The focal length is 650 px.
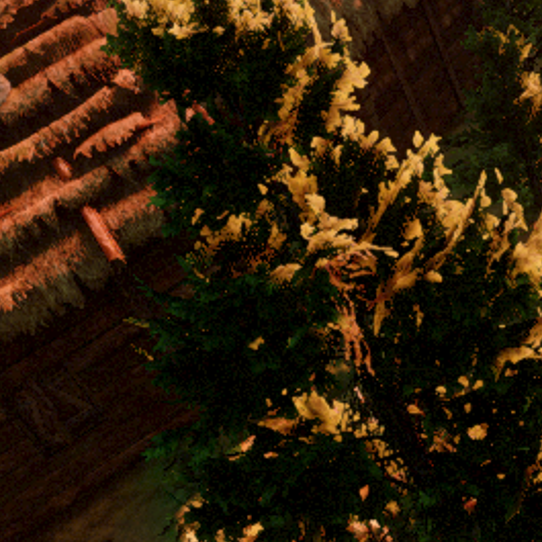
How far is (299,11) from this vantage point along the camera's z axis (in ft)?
11.8

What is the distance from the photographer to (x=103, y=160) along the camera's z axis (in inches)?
361

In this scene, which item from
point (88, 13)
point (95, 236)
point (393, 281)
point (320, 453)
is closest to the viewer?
point (393, 281)

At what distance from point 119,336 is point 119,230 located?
1.79 meters

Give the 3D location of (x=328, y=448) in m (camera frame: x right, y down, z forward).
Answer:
(0.38, 1.22, 4.61)

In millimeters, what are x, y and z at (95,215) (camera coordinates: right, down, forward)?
(-2434, -778, 8826)

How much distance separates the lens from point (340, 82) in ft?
13.2

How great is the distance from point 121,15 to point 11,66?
6.92 meters

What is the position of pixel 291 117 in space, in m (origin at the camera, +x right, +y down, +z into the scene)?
(0.12, -1.03, 4.33)

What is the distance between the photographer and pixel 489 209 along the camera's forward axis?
12.3 meters

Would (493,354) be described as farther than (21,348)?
No

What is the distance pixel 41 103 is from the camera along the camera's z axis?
954 cm

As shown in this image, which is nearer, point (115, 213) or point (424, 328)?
point (424, 328)

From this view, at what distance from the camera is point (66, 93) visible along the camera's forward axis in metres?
9.58

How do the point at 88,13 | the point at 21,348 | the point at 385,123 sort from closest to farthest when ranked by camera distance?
the point at 21,348, the point at 88,13, the point at 385,123

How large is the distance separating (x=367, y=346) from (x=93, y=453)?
7.23m

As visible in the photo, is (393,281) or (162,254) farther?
(162,254)

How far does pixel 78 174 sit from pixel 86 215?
712 mm

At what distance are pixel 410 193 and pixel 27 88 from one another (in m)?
7.16

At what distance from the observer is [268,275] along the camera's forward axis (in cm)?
375

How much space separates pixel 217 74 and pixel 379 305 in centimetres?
179

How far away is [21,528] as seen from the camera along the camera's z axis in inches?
398

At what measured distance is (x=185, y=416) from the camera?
1046 cm
